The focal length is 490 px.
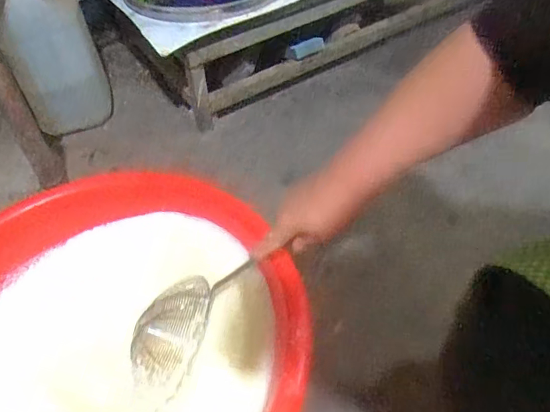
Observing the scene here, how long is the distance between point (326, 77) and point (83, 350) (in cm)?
81.7

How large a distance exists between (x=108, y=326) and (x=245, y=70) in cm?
62.3

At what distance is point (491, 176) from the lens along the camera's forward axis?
2.933ft

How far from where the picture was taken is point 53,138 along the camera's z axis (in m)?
1.071

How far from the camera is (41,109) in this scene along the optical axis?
103.4 centimetres

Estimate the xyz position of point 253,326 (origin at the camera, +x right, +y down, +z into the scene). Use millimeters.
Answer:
(-27, 148, 614)

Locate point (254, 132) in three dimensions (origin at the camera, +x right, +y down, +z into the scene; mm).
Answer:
(-47, -168, 1097)

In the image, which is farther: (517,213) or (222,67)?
(222,67)

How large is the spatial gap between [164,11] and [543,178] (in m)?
0.765

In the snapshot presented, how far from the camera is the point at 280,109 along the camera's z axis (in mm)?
1126

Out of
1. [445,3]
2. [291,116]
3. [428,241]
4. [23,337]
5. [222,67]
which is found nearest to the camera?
[23,337]

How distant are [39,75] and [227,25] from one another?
0.406m

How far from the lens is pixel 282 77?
43.74 inches

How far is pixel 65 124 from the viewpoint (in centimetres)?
107.2

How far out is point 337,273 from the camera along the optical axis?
797mm

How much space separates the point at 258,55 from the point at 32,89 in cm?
48.4

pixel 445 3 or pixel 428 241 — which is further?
pixel 445 3

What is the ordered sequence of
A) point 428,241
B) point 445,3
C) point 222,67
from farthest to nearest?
point 445,3, point 222,67, point 428,241

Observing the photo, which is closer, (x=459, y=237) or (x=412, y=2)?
(x=459, y=237)

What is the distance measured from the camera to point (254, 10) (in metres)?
0.933

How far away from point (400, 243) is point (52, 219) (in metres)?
0.565

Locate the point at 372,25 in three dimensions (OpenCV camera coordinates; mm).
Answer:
(244, -452, 1207)

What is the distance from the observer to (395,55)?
132.7 centimetres
